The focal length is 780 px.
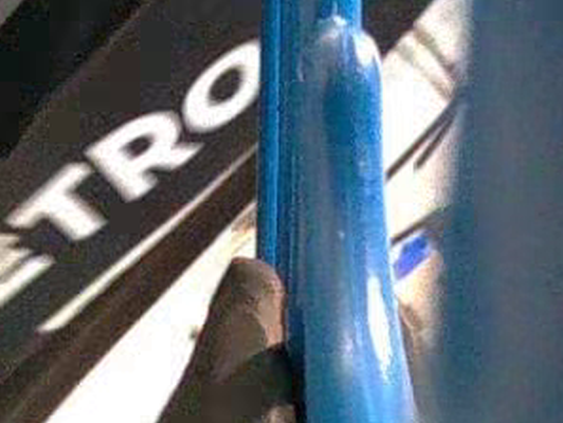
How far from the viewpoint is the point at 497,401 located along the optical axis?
68 mm

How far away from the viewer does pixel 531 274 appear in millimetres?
63

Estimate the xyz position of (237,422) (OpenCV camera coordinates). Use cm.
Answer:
(-0.4, 2.0, 7.5)

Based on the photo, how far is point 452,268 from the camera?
0.221 ft

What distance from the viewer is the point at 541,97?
0.062 meters

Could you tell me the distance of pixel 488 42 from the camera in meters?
0.065

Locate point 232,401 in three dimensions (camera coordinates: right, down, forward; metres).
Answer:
(-0.005, 0.018, 0.076)

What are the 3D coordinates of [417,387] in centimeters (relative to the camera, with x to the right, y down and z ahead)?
(1.4, 1.8, 8.1)

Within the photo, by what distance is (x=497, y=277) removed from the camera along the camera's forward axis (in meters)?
0.065

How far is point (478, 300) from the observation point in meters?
0.067

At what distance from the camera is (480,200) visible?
6.5cm

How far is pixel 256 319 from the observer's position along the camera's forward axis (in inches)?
3.43
